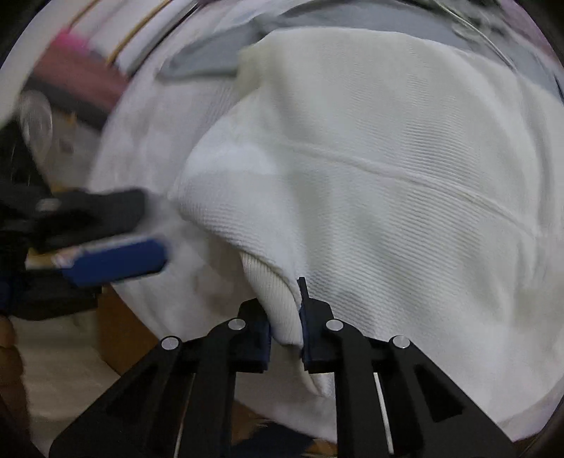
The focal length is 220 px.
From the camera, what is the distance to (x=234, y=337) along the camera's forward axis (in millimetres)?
74

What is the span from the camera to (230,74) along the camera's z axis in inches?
9.19

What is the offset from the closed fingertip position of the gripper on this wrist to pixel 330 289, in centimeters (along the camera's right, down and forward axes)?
(2.9, 0.1, 0.2)

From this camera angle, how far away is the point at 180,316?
191 mm

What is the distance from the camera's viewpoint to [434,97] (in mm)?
126

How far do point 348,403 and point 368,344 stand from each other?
28 mm

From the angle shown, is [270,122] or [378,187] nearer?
[378,187]

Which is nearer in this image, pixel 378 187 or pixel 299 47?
pixel 378 187

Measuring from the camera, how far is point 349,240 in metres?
0.14

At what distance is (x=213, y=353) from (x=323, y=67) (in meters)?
0.22

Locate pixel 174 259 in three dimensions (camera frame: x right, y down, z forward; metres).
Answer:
(-0.112, 0.030, 0.205)

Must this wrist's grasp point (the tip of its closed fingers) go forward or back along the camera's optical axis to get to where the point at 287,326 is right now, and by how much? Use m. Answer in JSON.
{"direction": "back", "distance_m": 0.043}

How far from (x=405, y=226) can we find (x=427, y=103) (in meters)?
0.11

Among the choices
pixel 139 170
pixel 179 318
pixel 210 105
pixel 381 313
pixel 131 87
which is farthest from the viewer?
pixel 131 87

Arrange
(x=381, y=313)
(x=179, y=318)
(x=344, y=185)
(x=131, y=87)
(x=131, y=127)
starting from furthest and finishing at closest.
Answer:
(x=131, y=87) > (x=131, y=127) > (x=179, y=318) > (x=344, y=185) > (x=381, y=313)

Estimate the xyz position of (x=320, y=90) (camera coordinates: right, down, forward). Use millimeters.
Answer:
(32, -116, 152)

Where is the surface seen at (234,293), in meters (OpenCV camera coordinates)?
(-0.040, 0.053, 0.172)

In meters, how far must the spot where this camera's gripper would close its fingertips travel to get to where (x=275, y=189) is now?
0.07

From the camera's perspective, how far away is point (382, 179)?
0.440 feet

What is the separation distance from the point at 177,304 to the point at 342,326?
0.18 meters

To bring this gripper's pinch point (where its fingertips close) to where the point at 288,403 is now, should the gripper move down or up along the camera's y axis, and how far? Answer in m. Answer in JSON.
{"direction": "down", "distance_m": 0.105}

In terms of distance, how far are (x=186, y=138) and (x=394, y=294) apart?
272 millimetres

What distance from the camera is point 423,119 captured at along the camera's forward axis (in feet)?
0.42

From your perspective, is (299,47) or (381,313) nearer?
(381,313)

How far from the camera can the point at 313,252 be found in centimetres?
14.0

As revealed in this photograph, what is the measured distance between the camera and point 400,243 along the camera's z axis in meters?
0.12

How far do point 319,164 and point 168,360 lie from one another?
14.5cm
